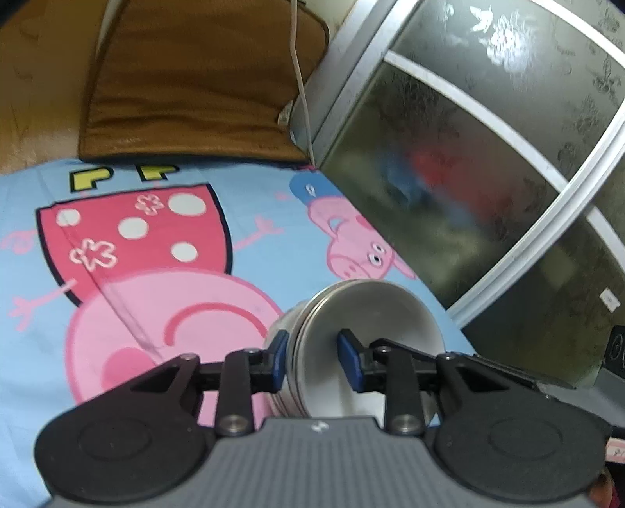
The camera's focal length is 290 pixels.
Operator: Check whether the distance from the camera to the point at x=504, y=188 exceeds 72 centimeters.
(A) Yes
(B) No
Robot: (B) No
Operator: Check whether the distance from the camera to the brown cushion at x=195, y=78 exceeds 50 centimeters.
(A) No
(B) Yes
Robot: (A) No
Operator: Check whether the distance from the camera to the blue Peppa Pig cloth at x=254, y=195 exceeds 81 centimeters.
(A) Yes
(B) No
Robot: (B) No
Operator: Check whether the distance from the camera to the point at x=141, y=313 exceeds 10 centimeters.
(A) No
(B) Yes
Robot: (B) Yes
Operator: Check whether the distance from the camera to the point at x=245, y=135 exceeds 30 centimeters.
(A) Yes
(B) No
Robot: (A) Yes
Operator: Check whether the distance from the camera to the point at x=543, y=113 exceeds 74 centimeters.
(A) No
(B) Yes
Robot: (A) No
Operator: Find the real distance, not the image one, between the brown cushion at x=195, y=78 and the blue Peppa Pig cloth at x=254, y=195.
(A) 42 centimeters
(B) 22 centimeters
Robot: (B) 22 centimeters
